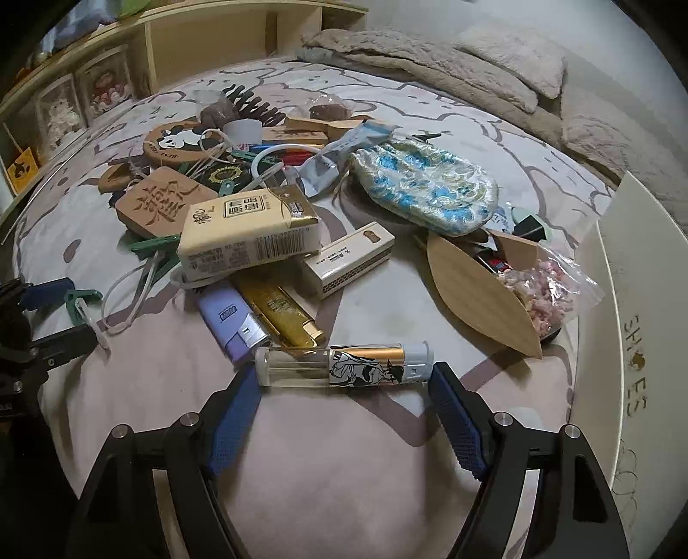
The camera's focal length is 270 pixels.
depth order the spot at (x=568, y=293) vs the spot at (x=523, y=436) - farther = the spot at (x=568, y=293)
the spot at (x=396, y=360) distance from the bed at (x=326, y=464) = 5.4 cm
